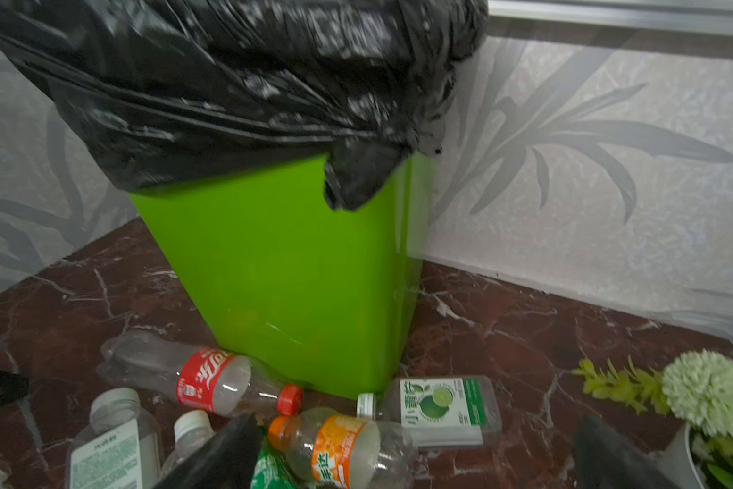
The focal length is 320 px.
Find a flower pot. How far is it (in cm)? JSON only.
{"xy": [676, 459], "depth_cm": 26.9}
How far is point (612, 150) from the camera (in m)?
0.450
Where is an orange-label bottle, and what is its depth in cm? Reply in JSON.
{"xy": [333, 447], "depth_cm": 29.5}
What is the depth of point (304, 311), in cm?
31.8
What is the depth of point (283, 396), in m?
0.354
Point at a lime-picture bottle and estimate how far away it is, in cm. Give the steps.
Pixel: (446, 409)
Endpoints: (357, 415), (499, 410)
Apparent size = √((499 - 357)² + (415 - 410)²) = 142 px
Actual size ≈ 15.6 cm
Depth = focal length · actual size / apparent size = 320 · 15.6 / 142 = 35.2 cm
